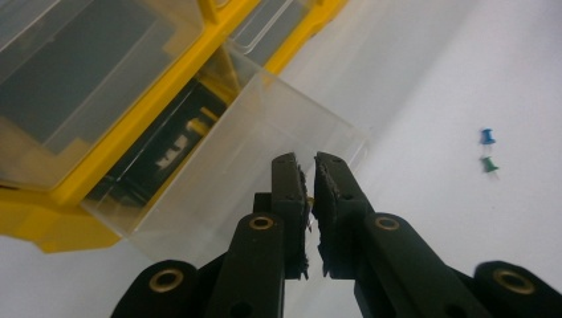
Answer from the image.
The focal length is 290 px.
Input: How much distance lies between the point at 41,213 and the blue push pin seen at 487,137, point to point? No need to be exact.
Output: It's about 13in.
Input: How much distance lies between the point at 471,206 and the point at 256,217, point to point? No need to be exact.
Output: It's about 10in.
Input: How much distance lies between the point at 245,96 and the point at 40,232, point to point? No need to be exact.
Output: It's about 5in.
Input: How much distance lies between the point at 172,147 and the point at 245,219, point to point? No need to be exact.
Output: It's about 7in.
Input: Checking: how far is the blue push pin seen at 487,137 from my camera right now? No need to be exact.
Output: 10in, roughly.
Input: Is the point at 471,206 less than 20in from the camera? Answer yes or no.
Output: yes
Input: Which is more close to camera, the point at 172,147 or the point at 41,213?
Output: The point at 41,213, I think.
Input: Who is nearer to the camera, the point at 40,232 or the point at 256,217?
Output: Closer: the point at 256,217
